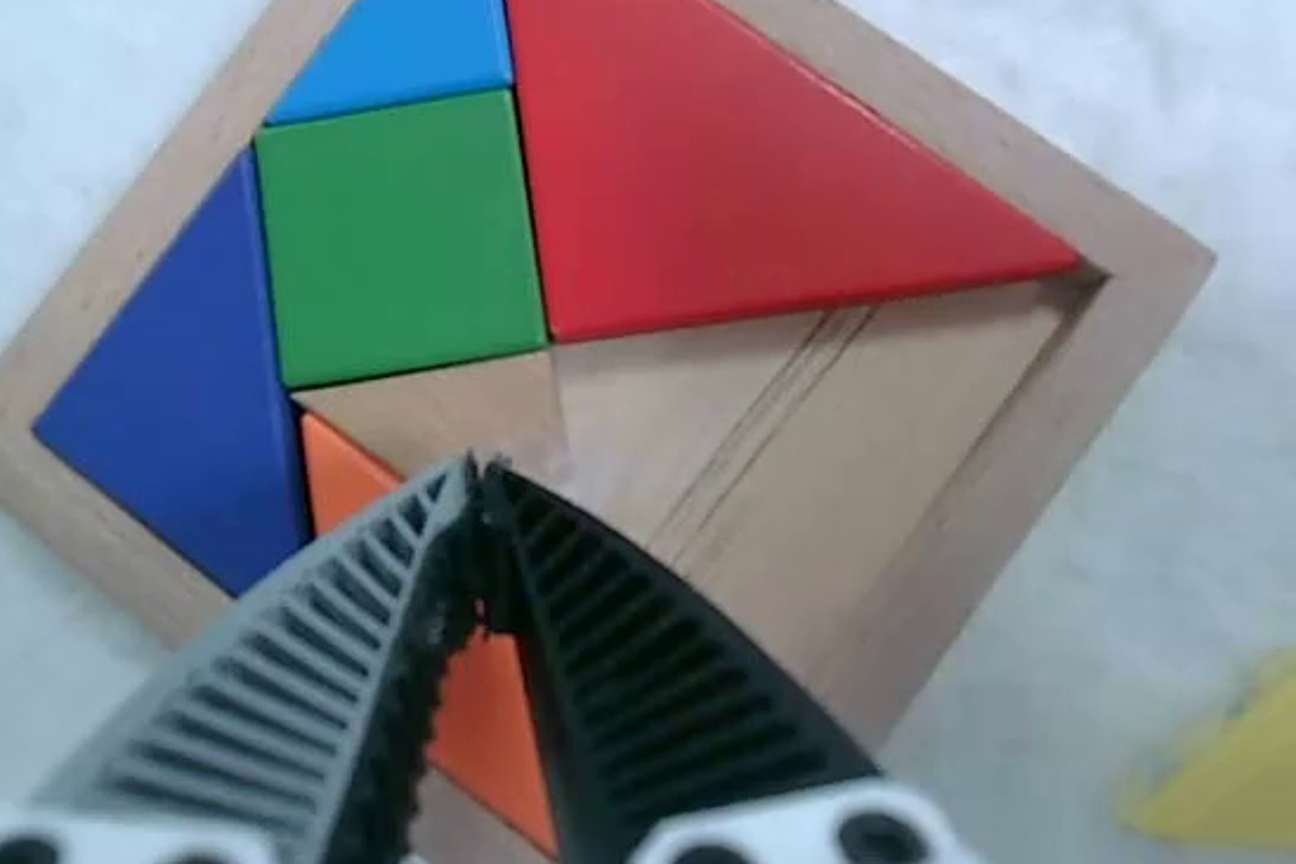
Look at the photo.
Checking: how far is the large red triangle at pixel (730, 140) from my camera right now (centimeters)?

I'd say 14.0 cm.

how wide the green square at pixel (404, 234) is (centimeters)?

Around 3.5 cm, I'd say.

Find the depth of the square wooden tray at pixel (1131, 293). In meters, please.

0.137 m.

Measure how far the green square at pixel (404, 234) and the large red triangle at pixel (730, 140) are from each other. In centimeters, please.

The distance is about 4.5 cm.

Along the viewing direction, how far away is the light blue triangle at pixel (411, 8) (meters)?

Estimated at 0.144 m.

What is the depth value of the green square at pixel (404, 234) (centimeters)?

I'd estimate 14.1 cm.

